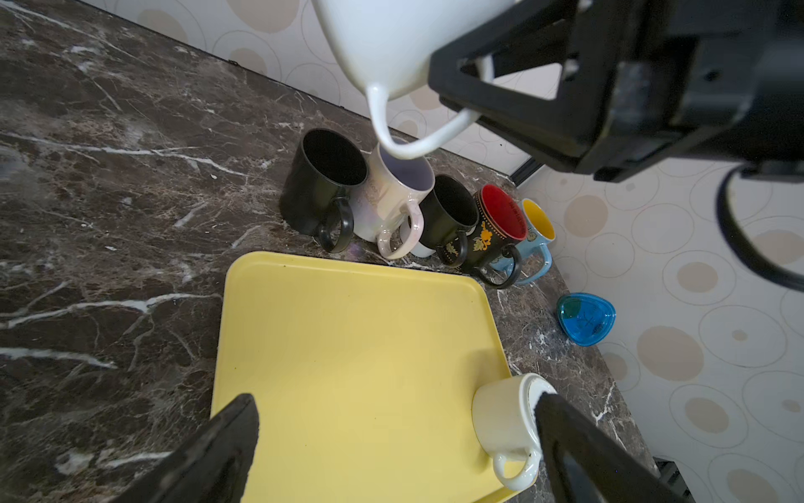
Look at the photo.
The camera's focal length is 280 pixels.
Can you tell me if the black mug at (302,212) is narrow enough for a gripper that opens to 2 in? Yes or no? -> no
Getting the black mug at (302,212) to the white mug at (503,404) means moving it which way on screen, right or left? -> right
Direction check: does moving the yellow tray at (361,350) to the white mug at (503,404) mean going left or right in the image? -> right
